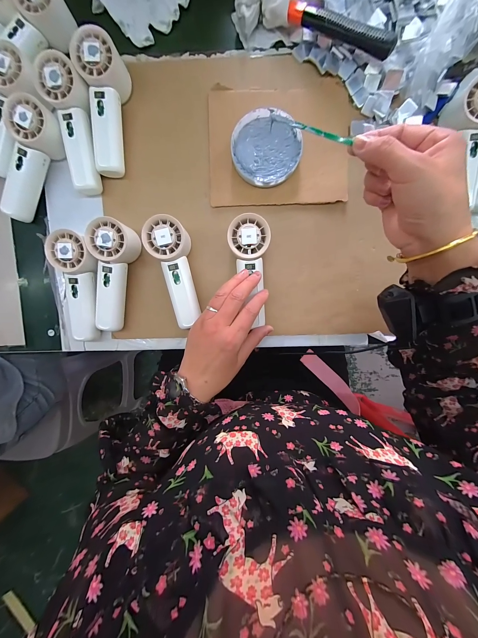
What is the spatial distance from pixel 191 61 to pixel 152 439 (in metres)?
0.544

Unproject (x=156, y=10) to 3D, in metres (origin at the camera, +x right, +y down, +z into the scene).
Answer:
(-0.122, -0.454, 0.332)

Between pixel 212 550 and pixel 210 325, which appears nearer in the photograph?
pixel 212 550

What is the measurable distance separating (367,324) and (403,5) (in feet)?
1.439

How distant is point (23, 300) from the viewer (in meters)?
0.371

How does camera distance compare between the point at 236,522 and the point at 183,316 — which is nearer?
the point at 236,522

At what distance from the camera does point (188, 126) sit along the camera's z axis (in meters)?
0.337

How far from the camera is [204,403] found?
0.937ft

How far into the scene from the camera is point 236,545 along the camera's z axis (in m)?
0.156

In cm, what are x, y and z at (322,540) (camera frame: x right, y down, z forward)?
(5.7, 15.0, 15.3)

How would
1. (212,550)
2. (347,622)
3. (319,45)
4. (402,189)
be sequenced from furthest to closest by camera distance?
(319,45) → (402,189) → (212,550) → (347,622)

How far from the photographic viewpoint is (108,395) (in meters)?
1.204

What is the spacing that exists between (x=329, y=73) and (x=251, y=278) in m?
0.325

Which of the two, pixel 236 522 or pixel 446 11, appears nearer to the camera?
pixel 236 522

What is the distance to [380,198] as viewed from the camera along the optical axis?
25.4cm

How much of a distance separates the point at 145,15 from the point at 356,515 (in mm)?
660

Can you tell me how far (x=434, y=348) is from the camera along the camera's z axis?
0.888 feet

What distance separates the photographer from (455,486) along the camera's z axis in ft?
0.651

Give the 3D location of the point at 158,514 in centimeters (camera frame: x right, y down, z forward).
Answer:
(-6.5, 15.8, 18.2)

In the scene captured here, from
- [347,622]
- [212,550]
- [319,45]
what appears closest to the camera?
[347,622]

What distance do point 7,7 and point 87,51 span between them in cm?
14.8

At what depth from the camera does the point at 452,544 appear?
0.154 meters

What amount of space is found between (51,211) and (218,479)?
1.470ft
